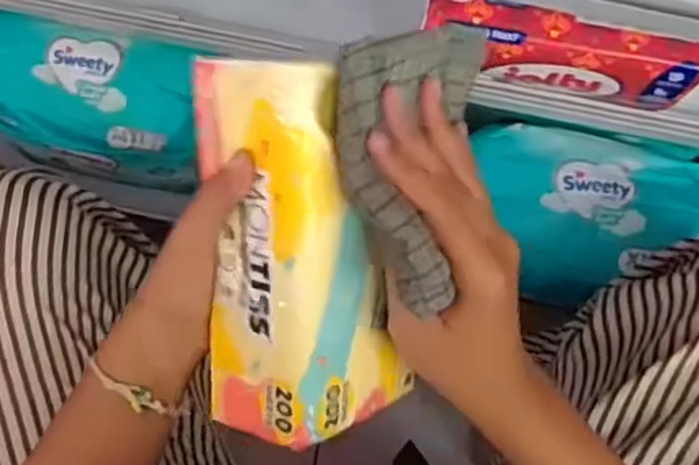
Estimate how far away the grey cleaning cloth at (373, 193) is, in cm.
38.0
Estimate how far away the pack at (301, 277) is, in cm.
38.6
